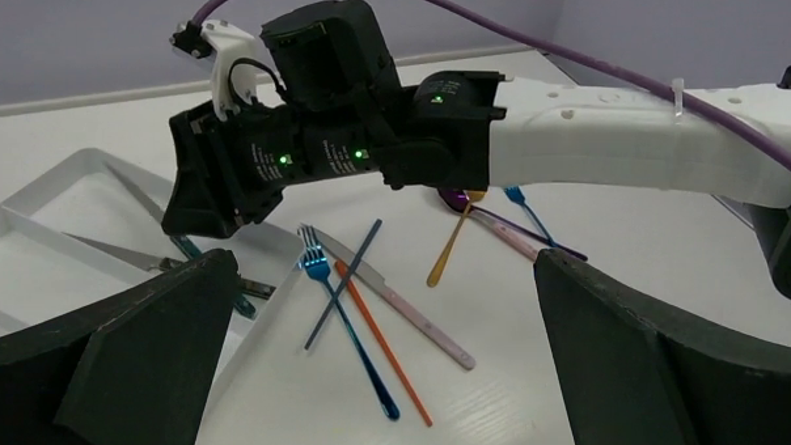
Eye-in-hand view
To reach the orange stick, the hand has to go left.
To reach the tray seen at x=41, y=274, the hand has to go left.
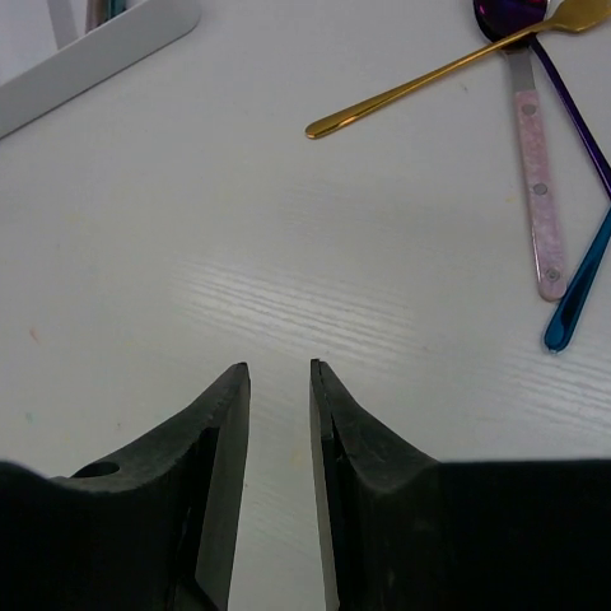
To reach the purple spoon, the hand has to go right.
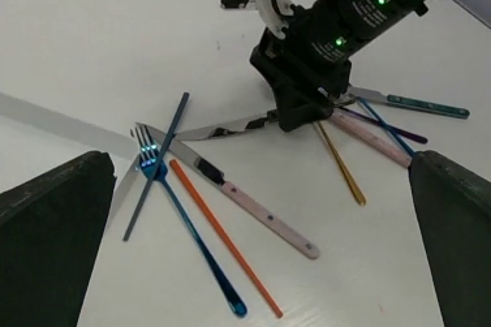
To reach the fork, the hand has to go left.
